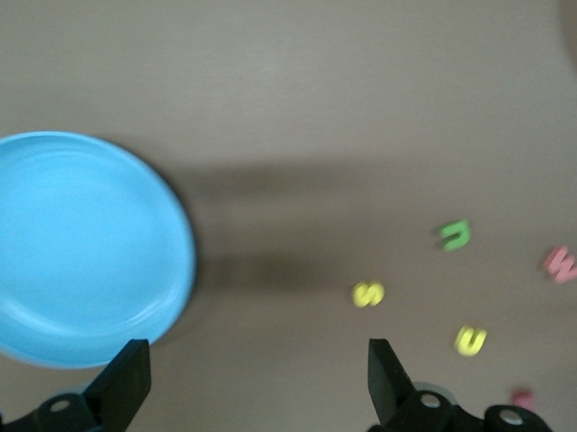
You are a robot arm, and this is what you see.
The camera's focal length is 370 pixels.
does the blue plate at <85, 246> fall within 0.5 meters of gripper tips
Yes

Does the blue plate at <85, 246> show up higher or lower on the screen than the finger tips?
Higher

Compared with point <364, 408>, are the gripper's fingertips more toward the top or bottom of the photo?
Top

